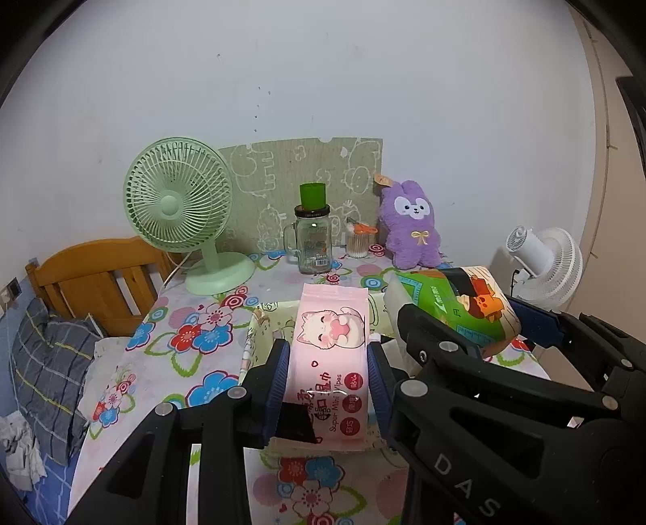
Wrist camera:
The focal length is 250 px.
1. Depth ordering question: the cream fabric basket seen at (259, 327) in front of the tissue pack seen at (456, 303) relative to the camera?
No.
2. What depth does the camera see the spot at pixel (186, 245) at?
Maybe 40.5 cm.
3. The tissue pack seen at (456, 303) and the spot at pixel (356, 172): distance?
roughly 53.1 cm
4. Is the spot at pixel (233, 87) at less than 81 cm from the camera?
Yes.
